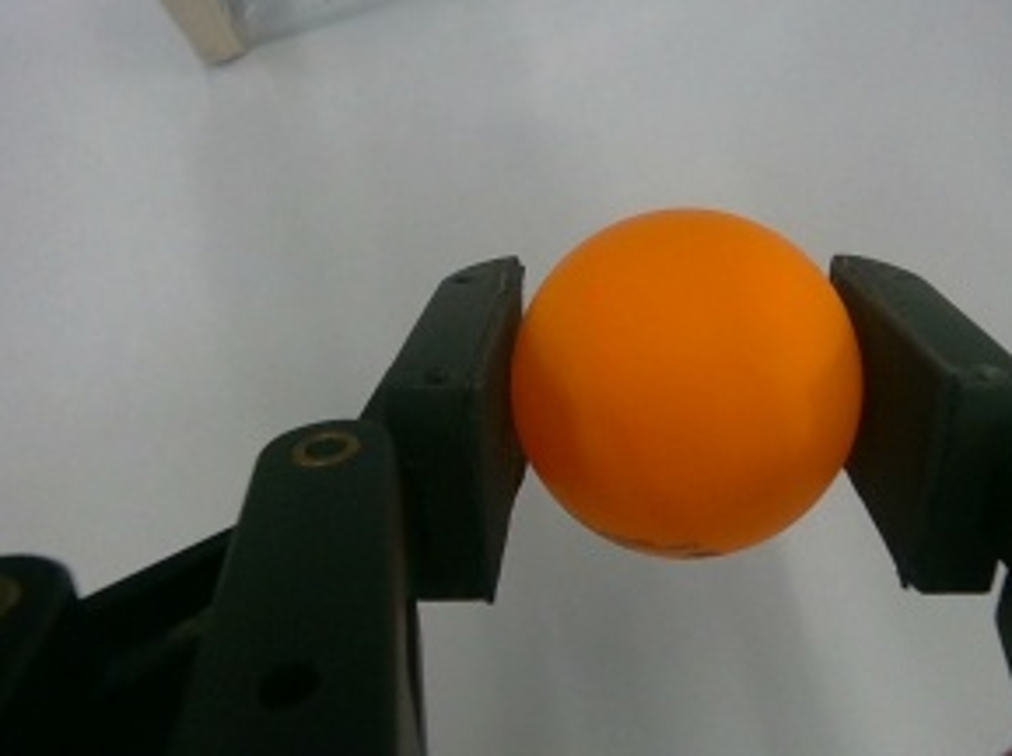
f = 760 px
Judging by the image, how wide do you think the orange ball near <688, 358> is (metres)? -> The orange ball near <688, 358> measures 0.041 m across.
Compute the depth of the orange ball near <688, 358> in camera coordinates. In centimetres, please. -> Measured from the camera, the orange ball near <688, 358> is 8.4 cm away.
